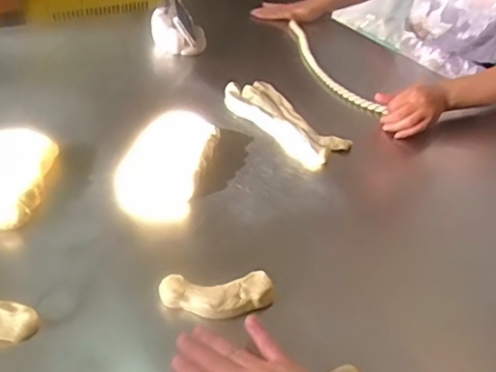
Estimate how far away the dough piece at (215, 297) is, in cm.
62.1
